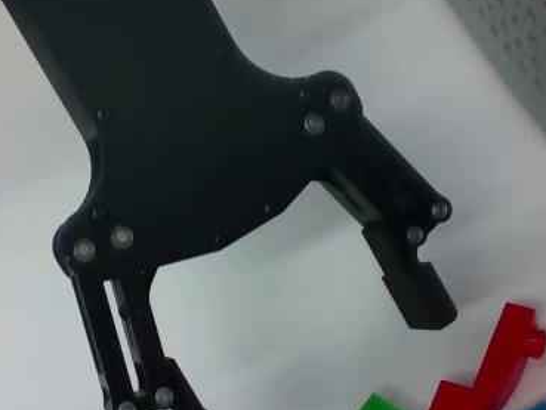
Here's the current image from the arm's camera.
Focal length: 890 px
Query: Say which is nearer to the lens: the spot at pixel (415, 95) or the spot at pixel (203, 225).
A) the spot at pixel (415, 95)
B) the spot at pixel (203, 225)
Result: B)
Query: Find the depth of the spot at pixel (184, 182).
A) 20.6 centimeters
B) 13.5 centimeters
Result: A)
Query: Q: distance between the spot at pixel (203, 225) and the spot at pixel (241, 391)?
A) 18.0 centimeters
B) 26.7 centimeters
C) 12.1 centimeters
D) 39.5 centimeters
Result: C)
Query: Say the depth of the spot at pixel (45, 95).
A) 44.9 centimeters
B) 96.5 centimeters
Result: A)
